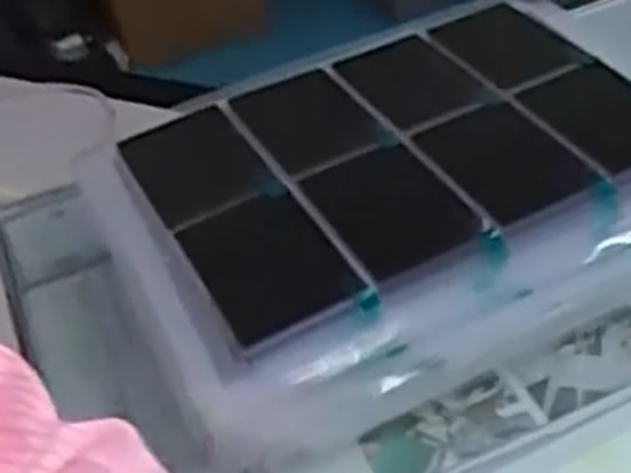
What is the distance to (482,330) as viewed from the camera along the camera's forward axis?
0.395 meters

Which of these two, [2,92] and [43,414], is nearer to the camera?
[43,414]

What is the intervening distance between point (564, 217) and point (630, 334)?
59mm

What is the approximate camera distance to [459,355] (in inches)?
15.45

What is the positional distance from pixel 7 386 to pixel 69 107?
0.715 metres

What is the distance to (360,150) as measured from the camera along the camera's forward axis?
1.555ft

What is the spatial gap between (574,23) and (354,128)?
0.232 meters

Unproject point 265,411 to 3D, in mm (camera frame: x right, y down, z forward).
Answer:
(-17, 65, 390)

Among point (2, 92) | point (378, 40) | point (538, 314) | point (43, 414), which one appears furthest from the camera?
point (2, 92)

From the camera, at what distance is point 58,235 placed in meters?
0.553

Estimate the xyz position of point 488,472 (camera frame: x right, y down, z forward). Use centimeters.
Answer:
(6.6, 9.0, 38.2)

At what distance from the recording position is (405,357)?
38.9 cm

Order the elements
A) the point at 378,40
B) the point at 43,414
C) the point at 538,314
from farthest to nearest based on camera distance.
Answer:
the point at 378,40 → the point at 538,314 → the point at 43,414

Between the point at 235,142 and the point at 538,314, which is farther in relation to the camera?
the point at 235,142

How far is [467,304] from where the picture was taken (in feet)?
1.281

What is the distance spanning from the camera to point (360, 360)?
1.269 ft

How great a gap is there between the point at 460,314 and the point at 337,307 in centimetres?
4.7

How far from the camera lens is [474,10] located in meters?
0.580

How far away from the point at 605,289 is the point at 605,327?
0.018 metres

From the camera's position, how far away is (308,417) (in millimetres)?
392

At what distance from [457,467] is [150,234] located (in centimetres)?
17.1

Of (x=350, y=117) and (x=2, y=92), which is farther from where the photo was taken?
(x=2, y=92)

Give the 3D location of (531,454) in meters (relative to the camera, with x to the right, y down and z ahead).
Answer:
(0.083, 0.084, 0.382)
